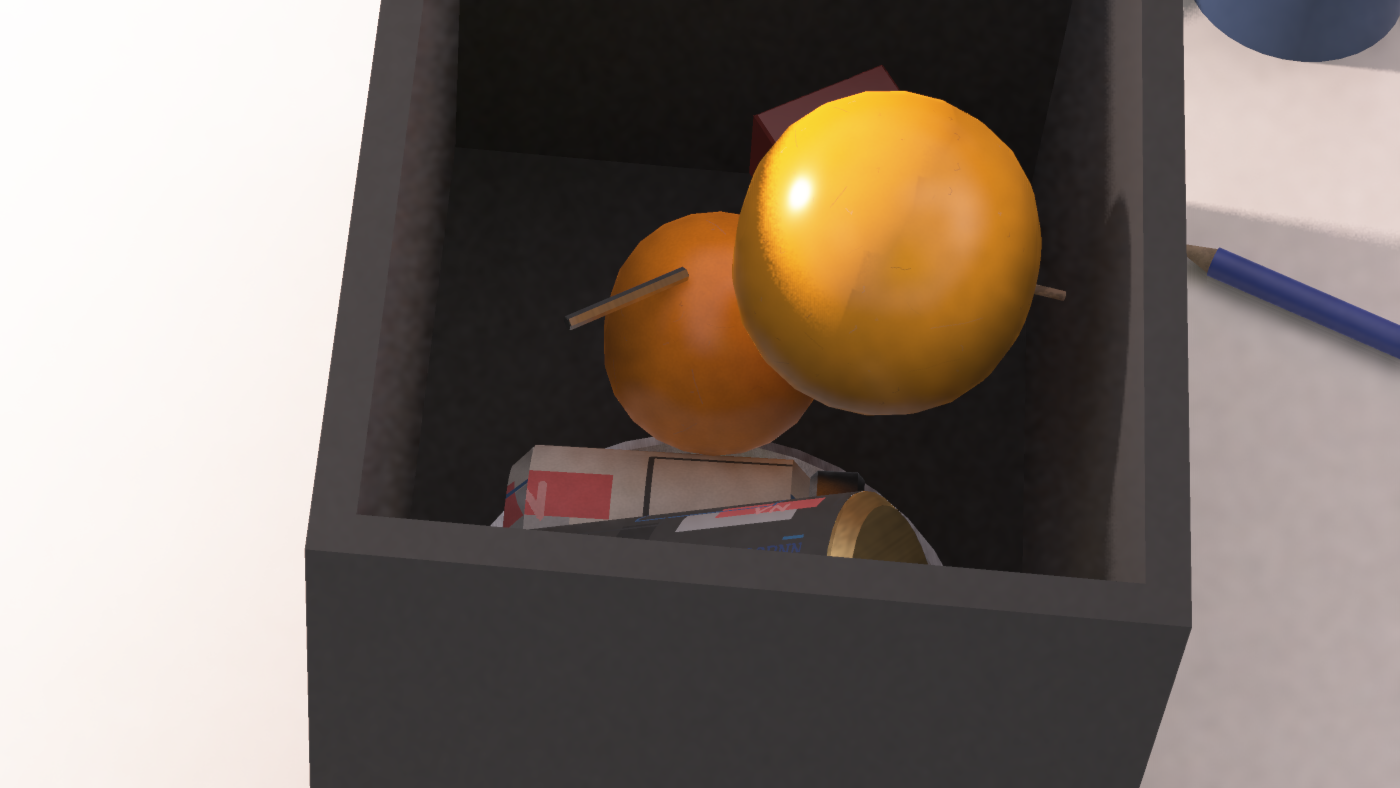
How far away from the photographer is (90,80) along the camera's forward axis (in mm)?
1240

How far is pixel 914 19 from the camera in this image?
1169 millimetres

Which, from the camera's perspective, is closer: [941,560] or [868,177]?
[868,177]

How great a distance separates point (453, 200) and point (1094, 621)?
383 mm

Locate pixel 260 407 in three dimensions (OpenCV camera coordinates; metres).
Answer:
(-0.130, 0.004, 1.174)

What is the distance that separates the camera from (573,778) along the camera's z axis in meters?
0.964

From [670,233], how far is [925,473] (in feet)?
0.456

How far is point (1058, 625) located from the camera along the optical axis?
2.933 feet

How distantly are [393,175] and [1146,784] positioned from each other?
310mm

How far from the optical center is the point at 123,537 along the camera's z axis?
1.144 meters

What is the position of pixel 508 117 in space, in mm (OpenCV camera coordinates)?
(-59, -85, 1217)

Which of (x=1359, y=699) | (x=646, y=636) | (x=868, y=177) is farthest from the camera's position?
(x=1359, y=699)

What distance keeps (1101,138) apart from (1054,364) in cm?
8.8

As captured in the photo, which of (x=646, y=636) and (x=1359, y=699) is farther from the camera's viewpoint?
(x=1359, y=699)

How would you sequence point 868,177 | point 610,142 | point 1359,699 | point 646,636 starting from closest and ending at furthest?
point 646,636 < point 868,177 < point 1359,699 < point 610,142

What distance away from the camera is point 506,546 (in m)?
0.891

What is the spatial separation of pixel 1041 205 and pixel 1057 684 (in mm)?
305

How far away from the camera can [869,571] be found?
0.894m

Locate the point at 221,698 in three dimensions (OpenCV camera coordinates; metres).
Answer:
(-0.135, 0.086, 1.116)

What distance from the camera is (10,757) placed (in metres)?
1.101

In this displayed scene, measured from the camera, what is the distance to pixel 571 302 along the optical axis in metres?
1.200

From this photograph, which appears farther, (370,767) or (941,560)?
(941,560)

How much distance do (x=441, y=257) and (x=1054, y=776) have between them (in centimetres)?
33.1
